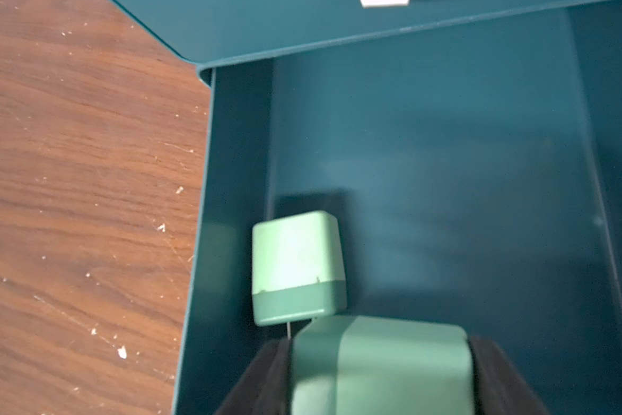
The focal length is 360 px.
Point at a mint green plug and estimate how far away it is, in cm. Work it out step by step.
Pixel: (300, 291)
Endpoints: (252, 272), (342, 262)
Apparent size = sqrt((342 - 252)**2 + (272 - 262)**2) = 91 px
Real size ~ 4.4 cm
Depth = focal length * real size / apparent size = 360 * 4.4 / 91 = 17.4 cm
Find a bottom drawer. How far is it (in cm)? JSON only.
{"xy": [483, 147], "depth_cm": 19.7}
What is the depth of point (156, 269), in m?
0.218
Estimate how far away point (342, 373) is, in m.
0.075
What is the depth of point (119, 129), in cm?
25.7
